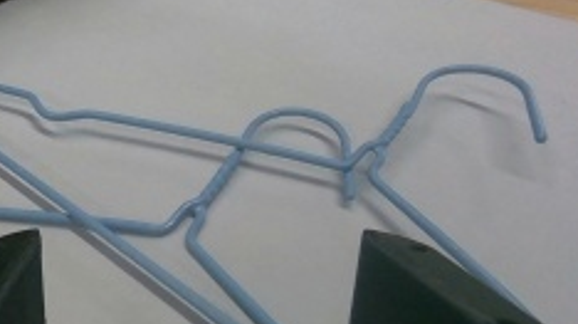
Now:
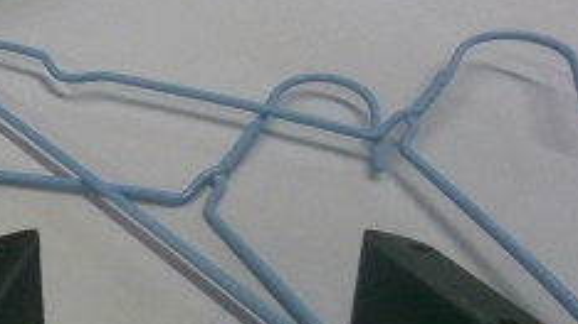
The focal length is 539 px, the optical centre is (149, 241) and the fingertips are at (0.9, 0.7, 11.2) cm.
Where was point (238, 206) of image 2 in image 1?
[217, 235]
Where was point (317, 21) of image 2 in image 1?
[289, 57]
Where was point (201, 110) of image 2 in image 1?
[181, 144]
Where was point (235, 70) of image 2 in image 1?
[213, 106]
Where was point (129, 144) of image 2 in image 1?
[113, 179]
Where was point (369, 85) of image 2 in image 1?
[339, 117]
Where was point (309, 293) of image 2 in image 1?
[286, 316]
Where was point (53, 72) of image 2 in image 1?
[40, 112]
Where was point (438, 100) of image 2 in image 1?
[403, 130]
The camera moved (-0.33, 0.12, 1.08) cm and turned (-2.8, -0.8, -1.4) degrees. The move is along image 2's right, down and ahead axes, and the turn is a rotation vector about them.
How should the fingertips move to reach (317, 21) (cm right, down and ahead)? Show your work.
In image 1: (289, 57)
Lens distortion: small
With the camera's turn undone = (289, 57) rotated by (2.8, 0.8, 1.4) degrees = (305, 30)
Disparity in x = 305 - 317 = -12 px
Pixels from centre = 305 - 149 = 156 px
Depth = (focal length · move right - pixels from centre · move ahead) / disparity = (539 · (-0.33) - 156 · 1.08) / (-12) = (-177.87 - 168.48) / (-12) = -346.35 / (-12) = 28.9 cm
Right of the camera = (x - centre x) · depth / focal length = (317 - 149) · 28.9 / 539 = 9.0 cm
Down from the camera = (y - centre y) · depth / focal length = (21 - 241) · 28.9 / 539 = -11.8 cm
Offset = (right, down, depth) - fingertips = (9.0, -11.8, 28.9) - (0.9, 0.7, 11.2) = (8.1, -12.5, 17.7) cm
Between the fingers? no
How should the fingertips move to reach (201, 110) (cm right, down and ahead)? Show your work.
In image 1: (181, 144)
Lens distortion: small
With the camera's turn undone = (181, 144) rotated by (2.8, 0.8, 1.4) degrees = (192, 117)
Disparity in x = 192 - 201 = -9 px, too small to triangulate
Depth by eye ≈ 25.4 cm
Right of the camera = (x - centre x) · depth / focal length = (201 - 149) · 25.4 / 539 = 2.5 cm
Down from the camera = (y - centre y) · depth / focal length = (110 - 241) · 25.4 / 539 = -6.2 cm
Offset = (right, down, depth) - fingertips = (2.5, -6.2, 25.4) - (0.9, 0.7, 11.2) = (1.6, -6.9, 14.2) cm
Between the fingers? no
